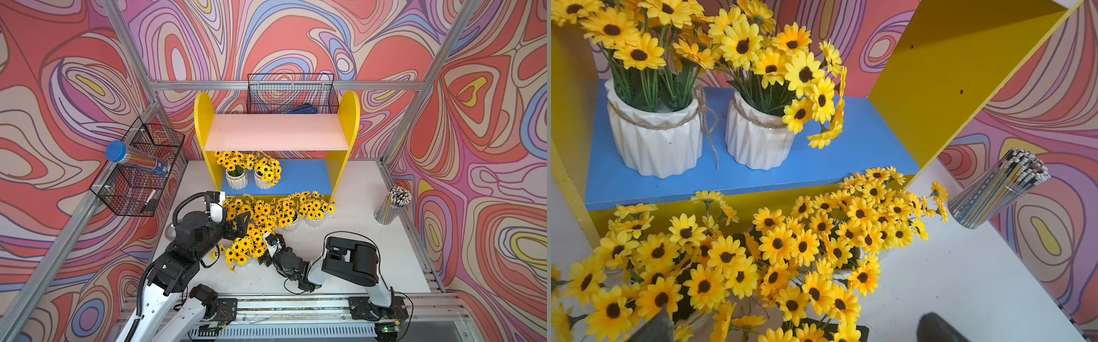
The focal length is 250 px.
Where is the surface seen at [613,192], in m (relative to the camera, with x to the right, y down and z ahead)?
(-0.216, 0.020, 0.231)

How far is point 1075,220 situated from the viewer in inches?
25.64

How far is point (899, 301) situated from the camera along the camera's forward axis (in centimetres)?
45.5

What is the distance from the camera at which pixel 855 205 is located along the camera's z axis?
0.319m

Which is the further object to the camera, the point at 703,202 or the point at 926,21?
the point at 926,21

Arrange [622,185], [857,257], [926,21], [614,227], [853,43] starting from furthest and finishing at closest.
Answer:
1. [853,43]
2. [926,21]
3. [857,257]
4. [622,185]
5. [614,227]

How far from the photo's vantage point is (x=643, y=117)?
20.9 cm

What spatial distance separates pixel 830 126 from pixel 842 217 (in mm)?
159

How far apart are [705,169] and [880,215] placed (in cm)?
25.7

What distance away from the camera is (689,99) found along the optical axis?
248 millimetres

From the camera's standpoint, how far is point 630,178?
24.8 cm

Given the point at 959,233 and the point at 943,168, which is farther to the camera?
the point at 943,168

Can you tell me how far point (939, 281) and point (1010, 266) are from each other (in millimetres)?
235

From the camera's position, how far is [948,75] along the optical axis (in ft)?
1.432

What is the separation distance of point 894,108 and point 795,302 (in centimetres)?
41.2

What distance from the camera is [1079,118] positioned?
0.641 meters

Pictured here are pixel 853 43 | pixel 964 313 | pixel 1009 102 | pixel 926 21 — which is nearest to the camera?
pixel 926 21

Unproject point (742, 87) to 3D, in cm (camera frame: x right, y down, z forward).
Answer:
(-9.4, -9.0, 28.3)

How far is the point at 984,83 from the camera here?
394 mm

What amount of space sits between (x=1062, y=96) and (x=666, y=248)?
85.5cm

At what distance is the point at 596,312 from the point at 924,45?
21.51 inches

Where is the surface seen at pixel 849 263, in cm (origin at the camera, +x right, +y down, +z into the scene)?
(3.2, 11.6, 33.6)
